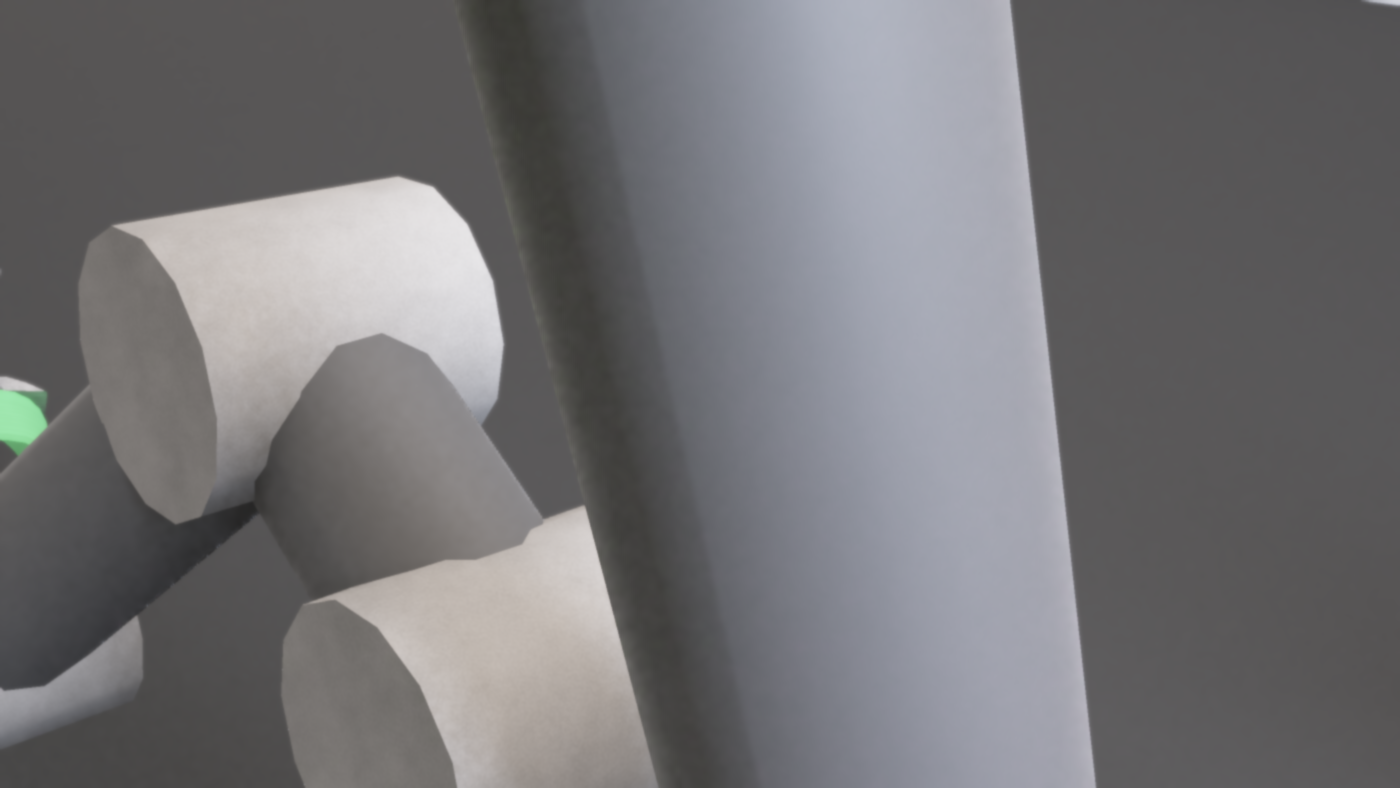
Tell me the distance from the viewpoint to the point at (252,275).
438 millimeters from the camera.
nearer the camera? the point at (978,134) or the point at (243,143)
The closer one is the point at (978,134).
The point at (745,446) is how far from the camera?
230 millimeters.
Which of the point at (51,682) and the point at (1319,713) is the camera farther from?
My answer is the point at (1319,713).
